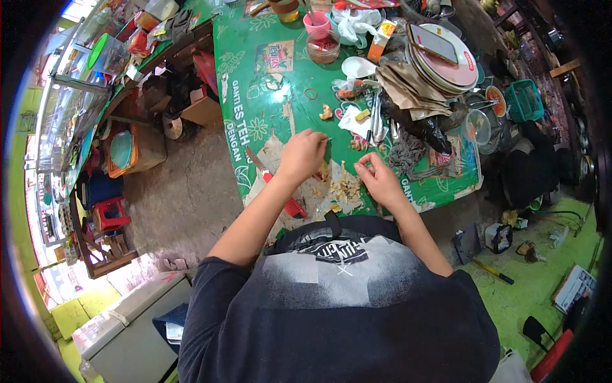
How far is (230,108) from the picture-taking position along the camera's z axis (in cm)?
50.0

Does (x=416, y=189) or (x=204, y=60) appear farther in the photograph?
(x=204, y=60)

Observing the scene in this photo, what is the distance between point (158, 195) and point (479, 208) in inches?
113.31

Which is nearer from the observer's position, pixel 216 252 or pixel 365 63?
pixel 216 252

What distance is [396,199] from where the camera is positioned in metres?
0.367

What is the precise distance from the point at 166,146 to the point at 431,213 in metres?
2.252

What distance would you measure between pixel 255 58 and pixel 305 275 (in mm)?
577

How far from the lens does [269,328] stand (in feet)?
0.538

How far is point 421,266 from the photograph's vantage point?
20.8cm

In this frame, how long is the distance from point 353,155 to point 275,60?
0.354 m

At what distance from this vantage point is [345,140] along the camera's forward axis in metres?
0.483

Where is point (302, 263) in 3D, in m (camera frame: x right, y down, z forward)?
(-0.010, 0.099, 0.243)

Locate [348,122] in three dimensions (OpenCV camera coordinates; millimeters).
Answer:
(97, -164, 479)

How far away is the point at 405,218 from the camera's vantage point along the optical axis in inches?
14.06

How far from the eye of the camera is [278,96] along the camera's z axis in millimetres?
486

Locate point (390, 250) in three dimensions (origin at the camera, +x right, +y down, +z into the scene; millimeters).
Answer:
(109, 87, 243)

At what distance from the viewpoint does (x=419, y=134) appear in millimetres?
424

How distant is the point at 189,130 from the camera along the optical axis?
4.154ft

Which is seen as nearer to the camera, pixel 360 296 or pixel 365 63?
pixel 360 296

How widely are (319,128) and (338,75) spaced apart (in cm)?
16.0

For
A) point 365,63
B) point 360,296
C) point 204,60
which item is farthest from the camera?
point 204,60

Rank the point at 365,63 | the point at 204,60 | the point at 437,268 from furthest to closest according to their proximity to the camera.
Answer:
the point at 204,60 > the point at 365,63 > the point at 437,268

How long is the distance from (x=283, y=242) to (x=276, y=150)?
0.762 feet
